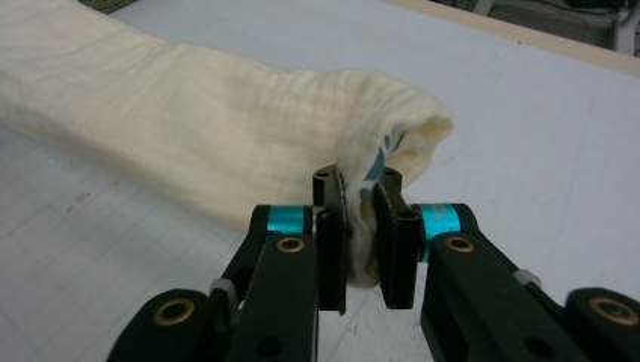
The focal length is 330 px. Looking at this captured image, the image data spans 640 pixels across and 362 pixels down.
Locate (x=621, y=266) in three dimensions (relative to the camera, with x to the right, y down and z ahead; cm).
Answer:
(16.5, 4.7, 17.9)

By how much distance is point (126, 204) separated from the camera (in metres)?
0.208

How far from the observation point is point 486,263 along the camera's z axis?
0.062 m

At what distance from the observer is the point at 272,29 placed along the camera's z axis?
332mm

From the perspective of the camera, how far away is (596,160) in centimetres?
22.3

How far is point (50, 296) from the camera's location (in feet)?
0.570

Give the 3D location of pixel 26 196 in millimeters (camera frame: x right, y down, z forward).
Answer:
(-192, 11, 213)

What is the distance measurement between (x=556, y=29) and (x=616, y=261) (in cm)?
180.8

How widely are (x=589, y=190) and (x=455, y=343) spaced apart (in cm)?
20.8

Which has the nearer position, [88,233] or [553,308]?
[553,308]

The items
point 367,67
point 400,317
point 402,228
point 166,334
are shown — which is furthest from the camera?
point 367,67

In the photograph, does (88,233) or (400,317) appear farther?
(88,233)

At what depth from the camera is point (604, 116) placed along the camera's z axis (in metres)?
0.248

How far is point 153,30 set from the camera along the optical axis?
33.6 centimetres

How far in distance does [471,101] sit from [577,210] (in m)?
0.108

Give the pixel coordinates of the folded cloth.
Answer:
(189,113)

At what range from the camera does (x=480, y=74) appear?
11.08 inches

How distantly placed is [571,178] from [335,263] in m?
0.212
